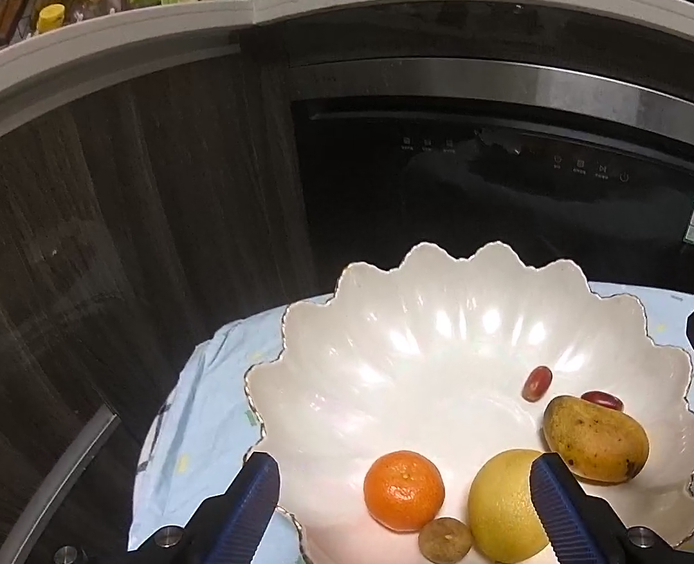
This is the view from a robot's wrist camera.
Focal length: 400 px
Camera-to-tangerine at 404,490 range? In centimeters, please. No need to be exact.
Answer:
18 cm.
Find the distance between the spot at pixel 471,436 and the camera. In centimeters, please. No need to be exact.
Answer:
24 cm.
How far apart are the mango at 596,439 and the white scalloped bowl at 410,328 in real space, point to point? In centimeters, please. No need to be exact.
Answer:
16 cm.
